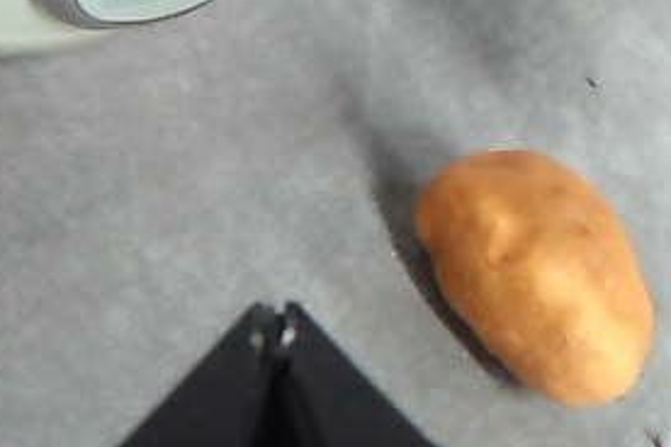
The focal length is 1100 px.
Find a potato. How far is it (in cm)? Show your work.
Position in the image: (540, 275)
Edges: (449, 163), (636, 381)
Span in the image = √((636 − 449)² + (381 − 163)²) = 287 px
True span ≈ 9.5 cm
Depth = focal length × true span ÷ span in the image = 1100 × 9.5 ÷ 287 = 36.4 cm
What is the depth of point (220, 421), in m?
0.099
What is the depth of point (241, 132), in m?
0.383
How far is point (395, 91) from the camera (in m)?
0.432
